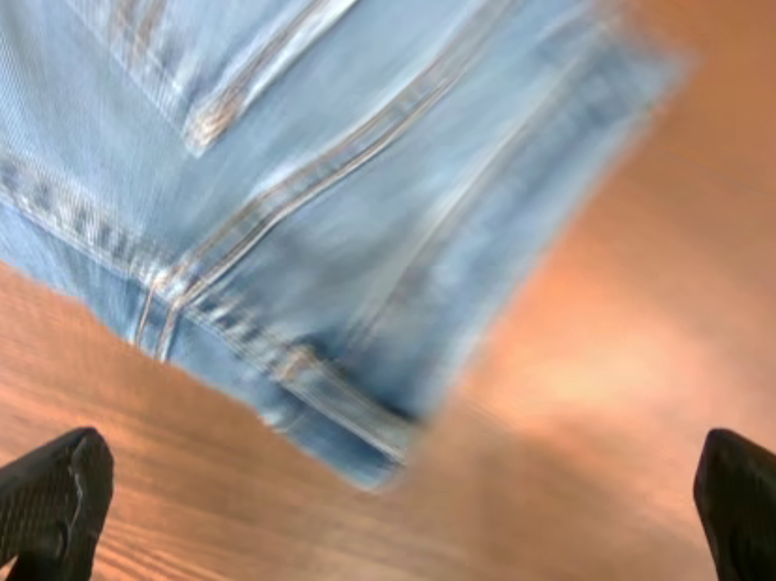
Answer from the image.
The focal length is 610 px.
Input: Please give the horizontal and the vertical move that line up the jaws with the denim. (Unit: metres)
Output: Left 0.043 meters / up 0.026 meters.
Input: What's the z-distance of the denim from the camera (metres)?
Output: 0.187 meters.
